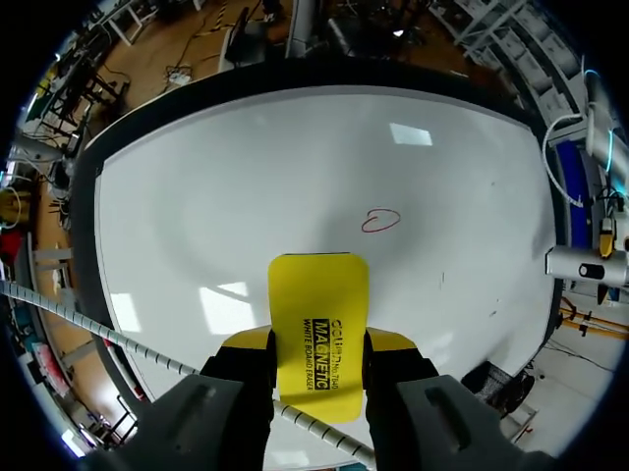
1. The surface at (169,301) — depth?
approximately 179mm
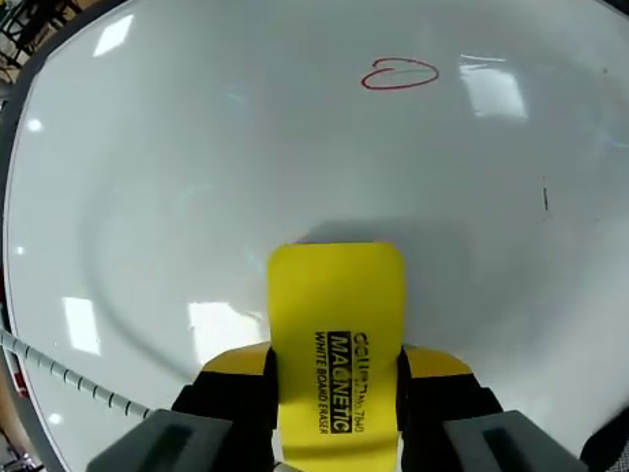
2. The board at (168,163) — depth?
approximately 140mm
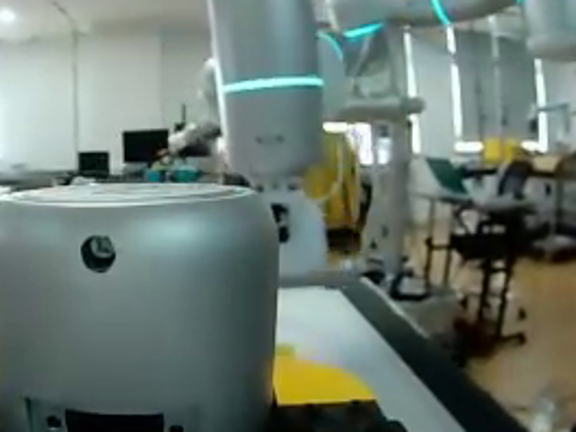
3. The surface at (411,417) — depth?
approximately 408mm
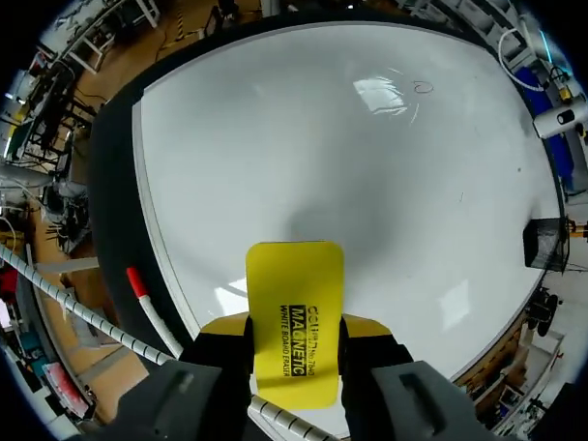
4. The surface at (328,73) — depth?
approximately 192mm
